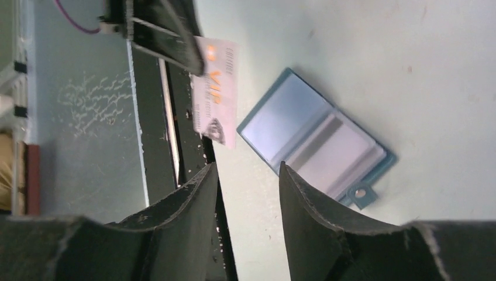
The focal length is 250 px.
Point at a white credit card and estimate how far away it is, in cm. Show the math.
Position in the image: (214, 87)
Opposite edges: (213, 139), (215, 39)
Apparent span = √((215 − 213)² + (139 − 39)²) = 100 px
Physical span ≈ 8.4 cm
Depth = focal length × physical span / apparent span = 250 × 8.4 / 100 = 21.0 cm
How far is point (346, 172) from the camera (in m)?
0.251
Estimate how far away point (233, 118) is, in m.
0.205
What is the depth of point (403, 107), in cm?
25.0
